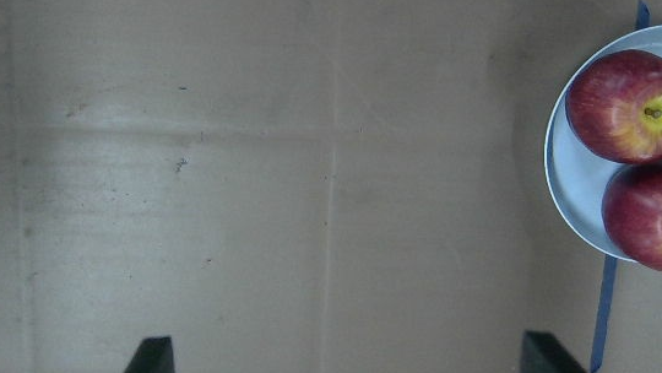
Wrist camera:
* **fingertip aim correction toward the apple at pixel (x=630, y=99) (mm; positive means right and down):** 204, -66
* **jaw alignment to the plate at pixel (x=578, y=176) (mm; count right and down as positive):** 206, -5
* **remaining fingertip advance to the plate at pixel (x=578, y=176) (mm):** 290
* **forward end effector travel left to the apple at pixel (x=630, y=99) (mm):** 220
